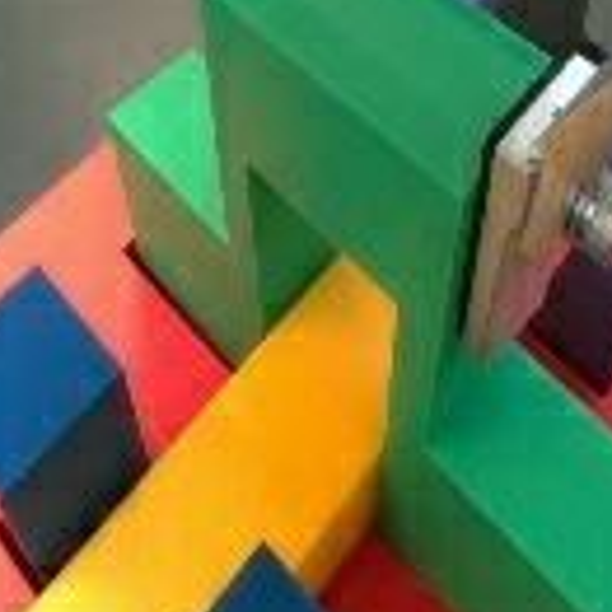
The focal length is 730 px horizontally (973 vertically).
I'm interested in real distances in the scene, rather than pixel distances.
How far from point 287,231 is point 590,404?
95 mm

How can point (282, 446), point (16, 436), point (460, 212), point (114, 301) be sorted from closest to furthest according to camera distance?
point (460, 212), point (16, 436), point (282, 446), point (114, 301)

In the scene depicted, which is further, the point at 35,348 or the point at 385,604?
the point at 385,604

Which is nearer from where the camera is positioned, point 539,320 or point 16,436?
point 16,436

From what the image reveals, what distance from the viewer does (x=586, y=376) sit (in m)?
0.207

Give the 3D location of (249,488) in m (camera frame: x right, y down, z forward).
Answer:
(-0.013, 0.031, 0.164)

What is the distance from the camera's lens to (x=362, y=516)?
179 millimetres

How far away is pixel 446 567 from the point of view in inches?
6.80

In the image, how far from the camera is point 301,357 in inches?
7.09

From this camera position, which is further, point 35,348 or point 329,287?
point 329,287

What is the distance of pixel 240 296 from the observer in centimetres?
19.4

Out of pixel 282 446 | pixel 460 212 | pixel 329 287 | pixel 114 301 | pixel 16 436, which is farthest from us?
pixel 114 301

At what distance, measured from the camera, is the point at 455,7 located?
0.442ft

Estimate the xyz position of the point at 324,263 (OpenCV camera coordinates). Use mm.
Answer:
(5, -9, 205)

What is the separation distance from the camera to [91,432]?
14.8cm

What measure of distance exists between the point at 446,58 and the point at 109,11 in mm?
279

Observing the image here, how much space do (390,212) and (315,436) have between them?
0.186 ft

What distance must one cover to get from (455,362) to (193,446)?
6.2 cm

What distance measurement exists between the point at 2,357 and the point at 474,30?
10.3cm

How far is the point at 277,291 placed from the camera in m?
0.192

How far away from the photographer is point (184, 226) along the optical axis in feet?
0.662

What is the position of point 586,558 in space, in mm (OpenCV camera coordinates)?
(57, 38, 144)

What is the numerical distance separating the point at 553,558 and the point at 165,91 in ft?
0.461
